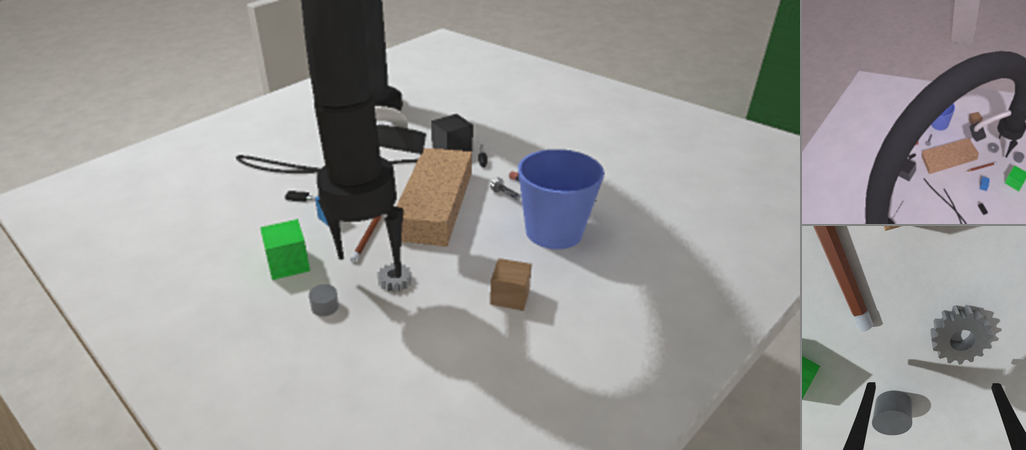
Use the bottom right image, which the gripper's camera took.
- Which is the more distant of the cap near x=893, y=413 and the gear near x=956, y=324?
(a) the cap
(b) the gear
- a
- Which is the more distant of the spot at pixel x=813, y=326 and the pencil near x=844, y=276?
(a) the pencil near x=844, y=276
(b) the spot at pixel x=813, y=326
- b
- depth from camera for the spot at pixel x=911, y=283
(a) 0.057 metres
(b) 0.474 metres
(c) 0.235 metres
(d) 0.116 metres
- d
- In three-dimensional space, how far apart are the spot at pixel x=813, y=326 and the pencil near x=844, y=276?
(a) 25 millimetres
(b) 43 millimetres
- b
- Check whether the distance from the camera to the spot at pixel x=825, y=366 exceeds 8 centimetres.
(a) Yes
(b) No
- a
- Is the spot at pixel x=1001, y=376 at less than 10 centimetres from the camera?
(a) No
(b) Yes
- a
